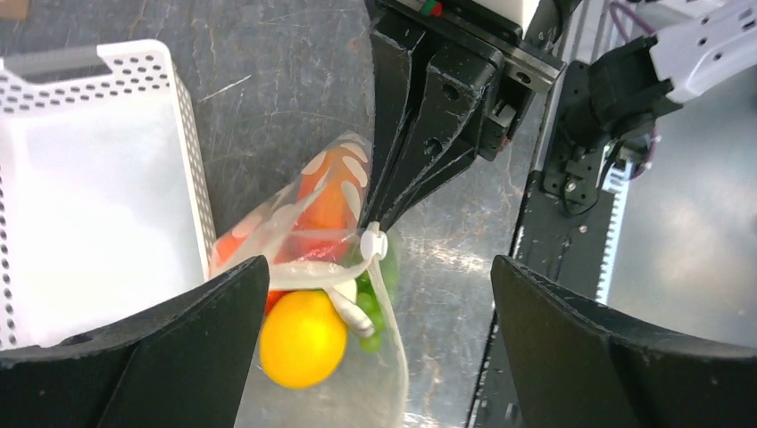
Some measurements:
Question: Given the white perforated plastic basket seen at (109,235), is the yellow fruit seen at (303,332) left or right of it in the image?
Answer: right

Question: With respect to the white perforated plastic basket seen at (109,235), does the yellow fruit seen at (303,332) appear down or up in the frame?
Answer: down

